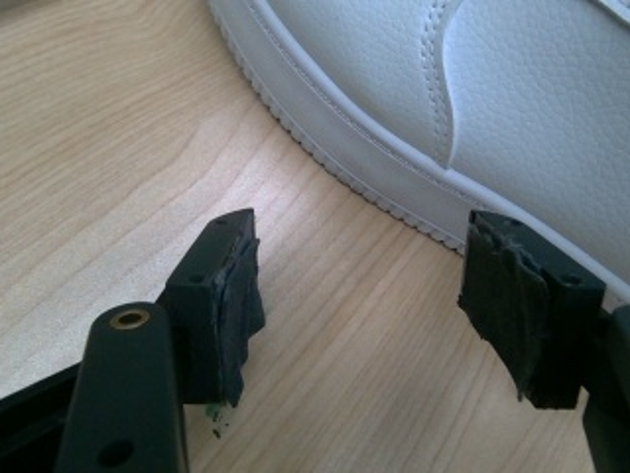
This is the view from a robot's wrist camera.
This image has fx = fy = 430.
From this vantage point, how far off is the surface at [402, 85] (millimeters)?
~111 mm

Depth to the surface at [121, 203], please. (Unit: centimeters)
~12.5 cm

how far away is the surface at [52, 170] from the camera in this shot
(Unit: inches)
~4.9 in

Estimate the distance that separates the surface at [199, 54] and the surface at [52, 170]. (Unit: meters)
~0.062 m

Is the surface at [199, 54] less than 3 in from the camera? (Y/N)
N

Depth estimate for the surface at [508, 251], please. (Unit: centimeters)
~8.4 cm

